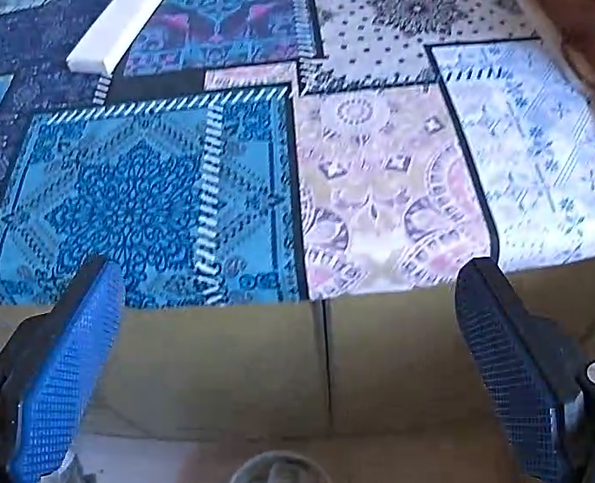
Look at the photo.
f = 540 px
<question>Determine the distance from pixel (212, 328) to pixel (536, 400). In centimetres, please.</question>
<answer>43.9 centimetres</answer>
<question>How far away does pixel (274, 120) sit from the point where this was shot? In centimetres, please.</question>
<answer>42.6 centimetres</answer>
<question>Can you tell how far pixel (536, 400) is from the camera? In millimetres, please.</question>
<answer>77 millimetres</answer>
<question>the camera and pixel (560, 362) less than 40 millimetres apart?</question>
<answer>no</answer>
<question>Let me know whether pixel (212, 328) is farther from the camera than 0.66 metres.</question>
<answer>no</answer>
